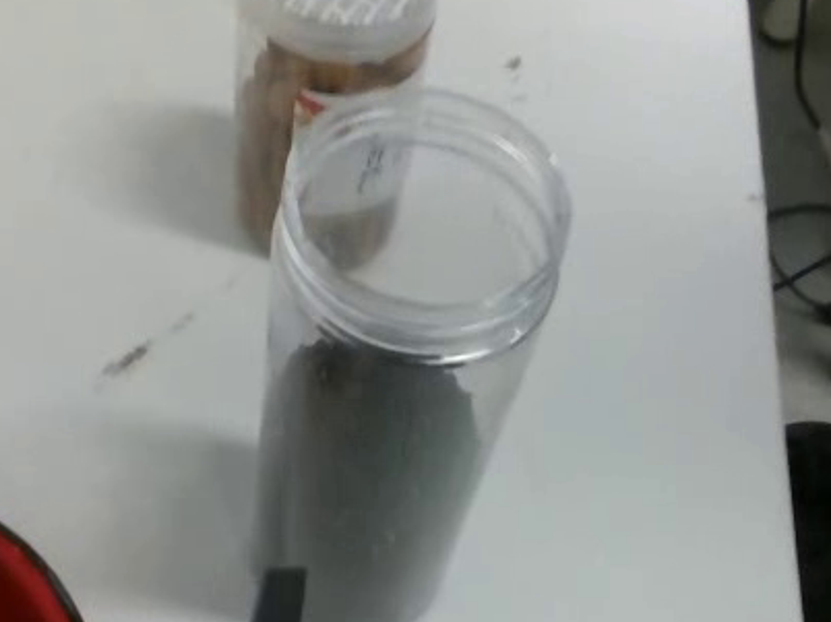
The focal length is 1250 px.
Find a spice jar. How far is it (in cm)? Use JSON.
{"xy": [399, 352], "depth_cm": 26.4}
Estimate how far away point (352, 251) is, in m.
0.28
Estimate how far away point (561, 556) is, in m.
0.43
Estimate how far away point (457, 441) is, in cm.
30.3
